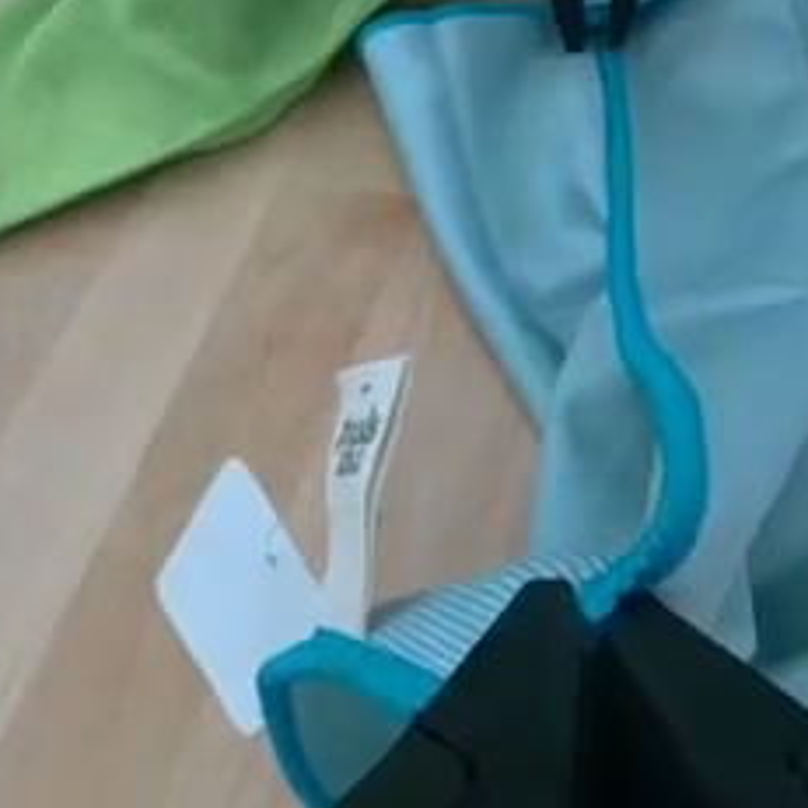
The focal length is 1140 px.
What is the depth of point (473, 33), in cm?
35.6
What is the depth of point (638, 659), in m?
0.087
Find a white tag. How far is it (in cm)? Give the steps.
Location: (236, 585)
Edges: (178, 634), (301, 560)
Apparent size = √((301 - 178)² + (634 - 560)²) = 144 px
Actual size ≈ 3.5 cm
Depth = focal length · actual size / apparent size = 1140 · 3.5 / 144 = 27.7 cm
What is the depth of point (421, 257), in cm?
33.5
